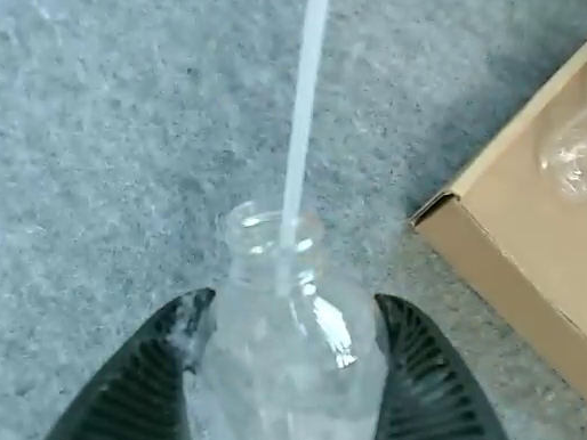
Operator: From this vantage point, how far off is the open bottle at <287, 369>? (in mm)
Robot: Roughly 111 millimeters
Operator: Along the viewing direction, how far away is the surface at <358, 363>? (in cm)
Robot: Roughly 11 centimeters
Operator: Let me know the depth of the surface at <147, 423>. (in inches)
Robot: Roughly 3 inches
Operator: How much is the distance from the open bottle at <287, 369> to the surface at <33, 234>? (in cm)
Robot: Roughly 13 centimeters
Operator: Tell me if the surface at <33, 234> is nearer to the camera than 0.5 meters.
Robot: Yep
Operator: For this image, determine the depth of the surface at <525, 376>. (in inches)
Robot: Roughly 8 inches
